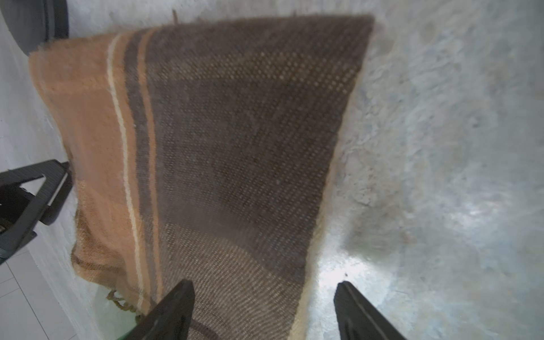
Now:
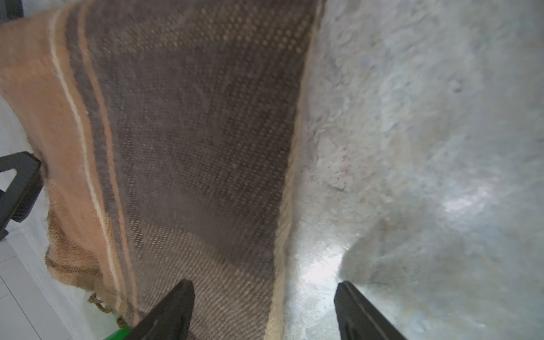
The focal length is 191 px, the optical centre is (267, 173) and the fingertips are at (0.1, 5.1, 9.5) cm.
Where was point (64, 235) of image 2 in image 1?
[90, 233]
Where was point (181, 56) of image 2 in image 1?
[236, 87]
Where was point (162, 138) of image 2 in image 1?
[206, 152]
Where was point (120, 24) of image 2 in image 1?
[181, 56]
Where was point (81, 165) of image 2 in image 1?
[120, 171]
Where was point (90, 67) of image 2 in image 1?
[145, 87]
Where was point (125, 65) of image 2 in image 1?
[180, 89]
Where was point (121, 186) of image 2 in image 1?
[160, 192]
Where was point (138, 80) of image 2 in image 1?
[190, 102]
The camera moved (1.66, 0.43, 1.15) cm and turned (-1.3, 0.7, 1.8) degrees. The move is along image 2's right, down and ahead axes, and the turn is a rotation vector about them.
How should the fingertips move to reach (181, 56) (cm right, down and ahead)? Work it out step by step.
In image 1: (236, 87)
Lens distortion: small
Corrected for the turn = (236, 87) rotated by (1.3, -0.7, -1.8) degrees = (230, 83)
Shift in x = 230 - 181 = 49 px
Pixels from centre = 230 - 267 = -37 px
Depth = (focal length × move right - pixels from centre × move ahead) / shift = (191 × 1.66 - (-37) × 1.15) / 49 = (317.06 - (-42.55)) / 49 = 359.61 / 49 = 7.3 cm
Right of the camera ≈ -3.3 cm
Down from the camera ≈ -4.2 cm
Offset = (right, down, depth) - fingertips = (-3.3, -4.2, 7.3) - (0.1, 5.1, 9.5) = (-3.4, -9.3, -2.2) cm
If I closed now, would that point be between the fingertips? no
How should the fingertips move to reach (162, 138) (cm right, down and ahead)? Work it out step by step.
In image 1: (206, 152)
Lens distortion: small
Corrected for the turn = (206, 152) rotated by (1.3, -0.7, -1.8) degrees = (203, 149)
Shift in x = 203 - 162 = 41 px
Pixels from centre = 203 - 267 = -64 px
Depth = (focal length × move right - pixels from centre × move ahead) / shift = (191 × 1.66 - (-64) × 1.15) / 41 = (317.06 - (-73.6)) / 41 = 390.66 / 41 = 9.5 cm
Right of the camera = (x - centre x) × depth / focal length = (162 - 267) × 9.5 / 191 = -5.2 cm
Down from the camera = (y - centre y) × depth / focal length = (138 - 173) × 9.5 / 191 = -1.7 cm
Offset = (right, down, depth) - fingertips = (-5.2, -1.7, 9.5) - (0.1, 5.1, 9.5) = (-5.3, -6.8, 0.0) cm
If I closed now, would that point be between the fingertips? no
